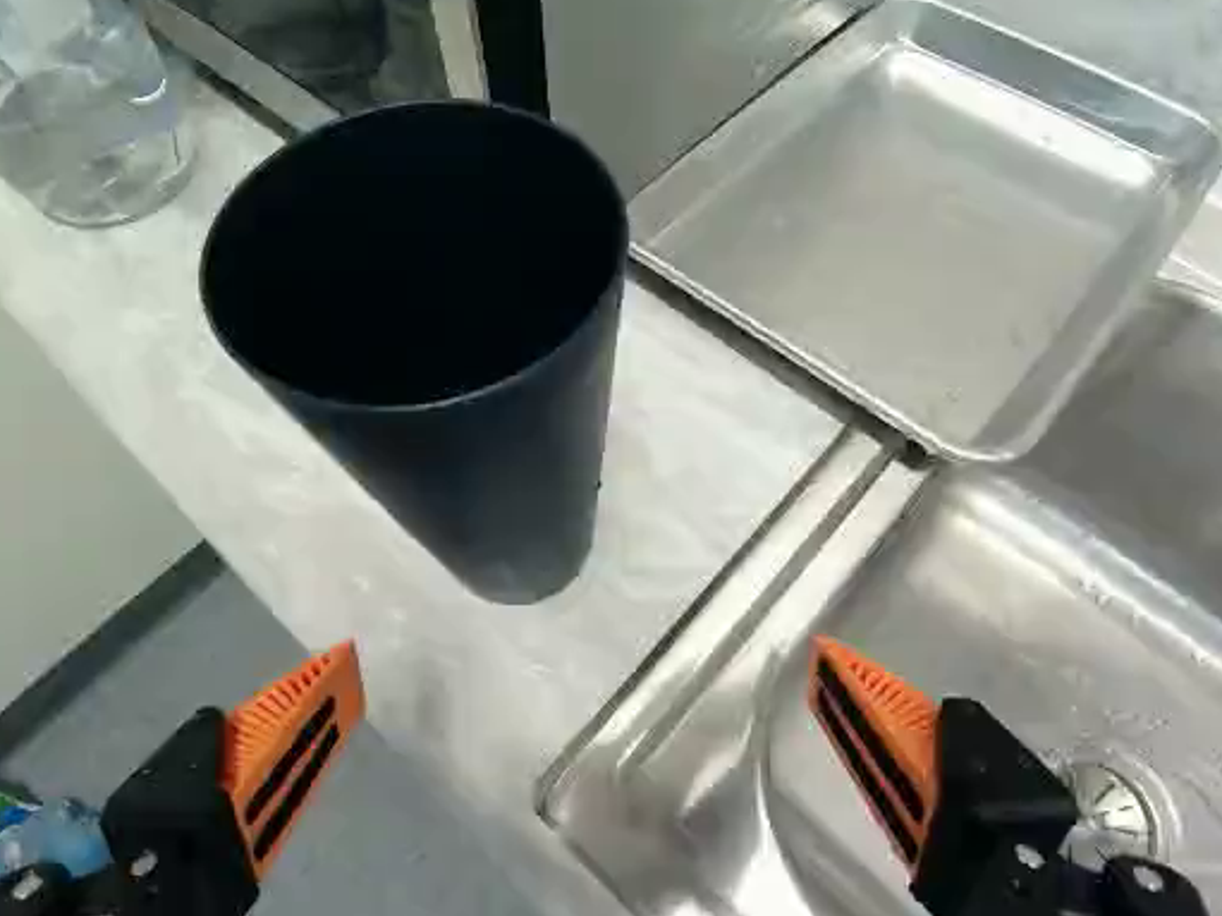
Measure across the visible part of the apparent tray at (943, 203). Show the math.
Actual span ≈ 23.0 cm
Edges: (771, 91), (1120, 319)
Apparent span = √((1120 − 771)² + (319 − 91)²) = 417 px
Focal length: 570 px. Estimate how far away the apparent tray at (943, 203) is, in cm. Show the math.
Distance from the camera = focal length × actual span ÷ apparent span = 570 × 23.0 ÷ 417 = 31.4 cm
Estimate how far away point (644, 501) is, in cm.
26.4
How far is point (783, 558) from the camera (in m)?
0.251
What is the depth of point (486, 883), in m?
0.828
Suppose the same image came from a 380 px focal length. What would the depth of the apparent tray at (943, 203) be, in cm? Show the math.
Distance from the camera = focal length × actual span ÷ apparent span = 380 × 23.0 ÷ 417 = 21.0 cm
